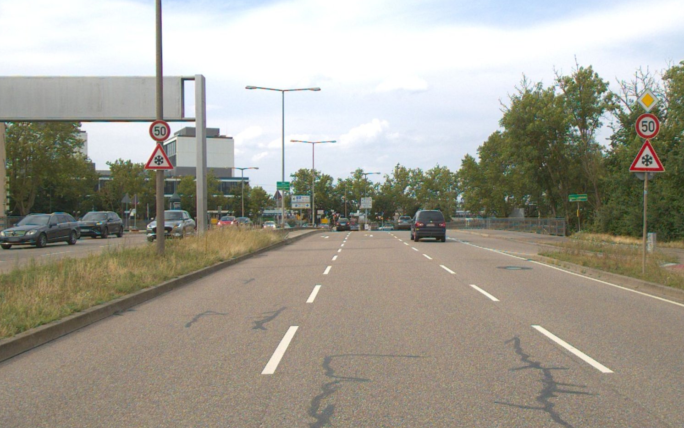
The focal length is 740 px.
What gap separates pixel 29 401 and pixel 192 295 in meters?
8.67

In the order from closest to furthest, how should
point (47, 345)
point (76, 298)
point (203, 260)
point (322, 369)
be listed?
point (322, 369), point (47, 345), point (76, 298), point (203, 260)

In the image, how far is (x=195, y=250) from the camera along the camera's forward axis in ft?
85.3

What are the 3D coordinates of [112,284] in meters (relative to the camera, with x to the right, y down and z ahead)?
(-4.18, 1.23, 13.76)

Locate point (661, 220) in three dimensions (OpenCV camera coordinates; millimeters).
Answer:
(16012, 329, 36261)

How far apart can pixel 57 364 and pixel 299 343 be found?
2.62 m

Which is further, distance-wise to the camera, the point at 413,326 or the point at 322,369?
the point at 413,326

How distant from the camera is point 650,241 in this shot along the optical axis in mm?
36057

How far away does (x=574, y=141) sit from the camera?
156ft

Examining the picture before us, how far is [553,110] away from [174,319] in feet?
118

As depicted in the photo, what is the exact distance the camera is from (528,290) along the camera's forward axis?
14.9 m

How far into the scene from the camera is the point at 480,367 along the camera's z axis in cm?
729

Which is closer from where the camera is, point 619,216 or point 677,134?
point 677,134

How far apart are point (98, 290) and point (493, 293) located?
7132 mm

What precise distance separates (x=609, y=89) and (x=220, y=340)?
44664 millimetres

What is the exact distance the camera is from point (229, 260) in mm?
23855

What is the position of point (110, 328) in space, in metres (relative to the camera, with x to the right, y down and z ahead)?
(-3.19, 1.51, 10.40)

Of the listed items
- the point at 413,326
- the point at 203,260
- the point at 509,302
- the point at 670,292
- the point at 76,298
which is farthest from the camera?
the point at 203,260

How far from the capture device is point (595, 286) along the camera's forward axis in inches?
625

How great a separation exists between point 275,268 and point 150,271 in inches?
215

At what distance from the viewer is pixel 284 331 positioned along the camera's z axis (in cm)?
979

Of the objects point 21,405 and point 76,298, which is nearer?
point 21,405

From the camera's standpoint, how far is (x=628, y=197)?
3873 centimetres
